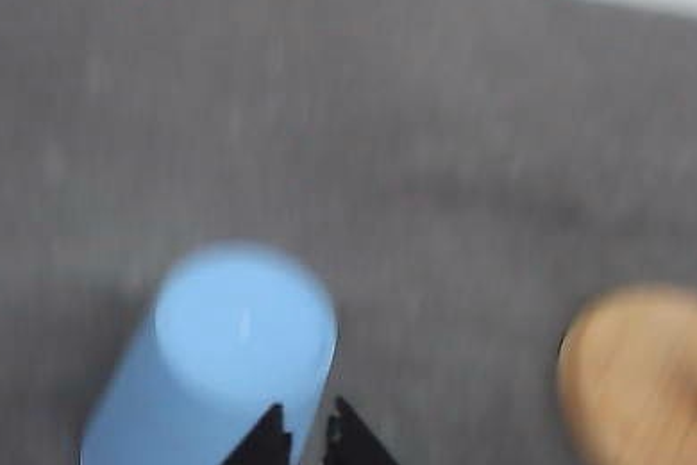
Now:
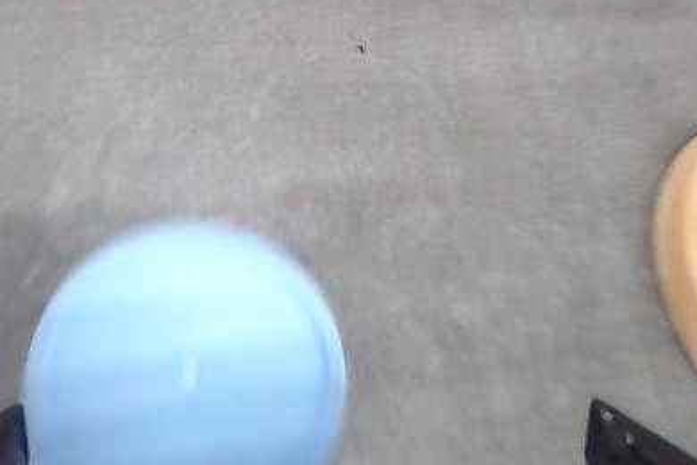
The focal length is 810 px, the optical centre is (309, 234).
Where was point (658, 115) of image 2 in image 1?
[565, 288]
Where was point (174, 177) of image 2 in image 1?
hidden
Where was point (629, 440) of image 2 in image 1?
on the gripper
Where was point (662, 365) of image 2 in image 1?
[557, 456]
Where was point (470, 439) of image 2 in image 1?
out of view
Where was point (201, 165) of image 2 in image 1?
hidden
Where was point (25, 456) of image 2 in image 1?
on the gripper
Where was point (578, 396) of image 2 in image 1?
out of view
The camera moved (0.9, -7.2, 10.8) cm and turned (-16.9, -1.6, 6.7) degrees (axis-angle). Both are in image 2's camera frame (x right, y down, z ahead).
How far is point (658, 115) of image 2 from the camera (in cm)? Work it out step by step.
Same point in image 1: (565, 288)
Lens distortion: small
Without the rotation = (565, 288) rotated by (16.9, 1.6, -6.7) degrees = (589, 12)
Disparity in y = 12 - 115 = -103 px
Pixels from centre = 12 - 234 = -222 px
Depth = (focal length · move down - pixels from centre · move ahead) / disparity = (810 · (-7.2) - (-222) · 10.8) / (-103) = (-5832 - (-2397.6)) / (-103) = -3434.4 / (-103) = 33.3 cm
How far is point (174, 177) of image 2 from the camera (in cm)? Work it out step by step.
Same point in image 1: hidden, so can't triangulate
Depth ≈ 28.4 cm
